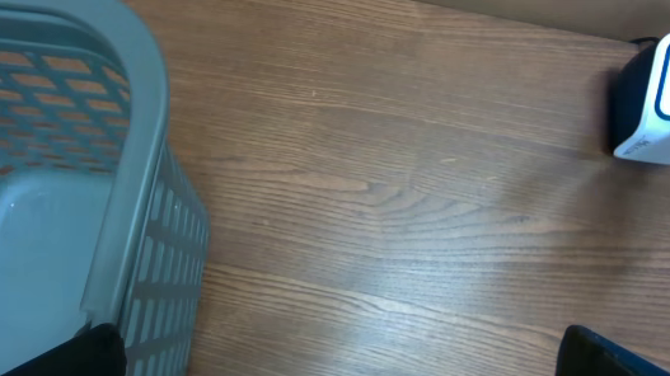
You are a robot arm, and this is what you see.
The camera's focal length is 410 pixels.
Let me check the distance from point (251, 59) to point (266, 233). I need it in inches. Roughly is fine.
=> ~9 inches
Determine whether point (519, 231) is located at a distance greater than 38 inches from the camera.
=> Nope
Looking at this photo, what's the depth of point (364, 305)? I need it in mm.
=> ~439 millimeters
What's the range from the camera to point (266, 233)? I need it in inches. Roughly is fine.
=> ~18 inches
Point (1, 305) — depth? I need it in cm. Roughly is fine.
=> ~42 centimeters
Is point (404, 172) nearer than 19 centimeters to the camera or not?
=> Nope
